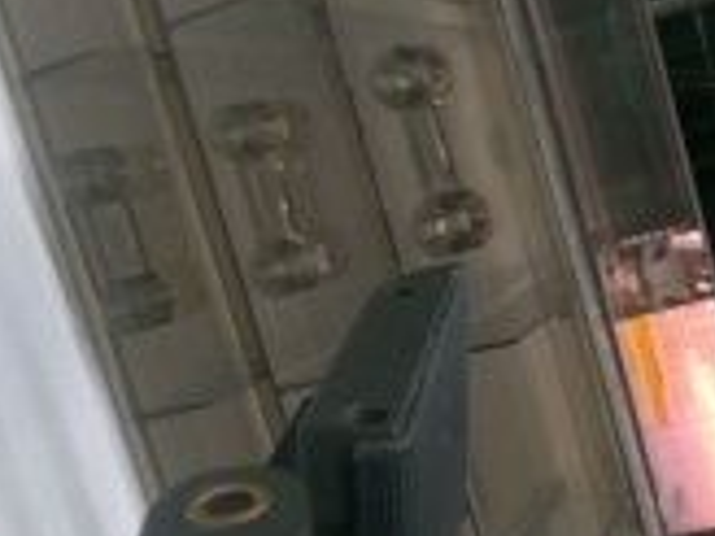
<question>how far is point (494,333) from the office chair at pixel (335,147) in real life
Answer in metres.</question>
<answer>Office chair not found.</answer>
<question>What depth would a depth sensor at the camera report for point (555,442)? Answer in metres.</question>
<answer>0.17 m.</answer>
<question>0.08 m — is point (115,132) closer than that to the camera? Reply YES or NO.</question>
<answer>NO.</answer>
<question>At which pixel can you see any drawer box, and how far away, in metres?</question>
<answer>(342,193), 0.18 m</answer>
